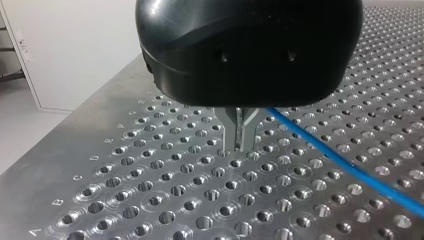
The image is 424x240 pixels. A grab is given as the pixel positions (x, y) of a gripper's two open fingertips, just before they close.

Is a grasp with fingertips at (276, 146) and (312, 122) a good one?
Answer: Yes

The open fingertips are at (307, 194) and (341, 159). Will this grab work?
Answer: No

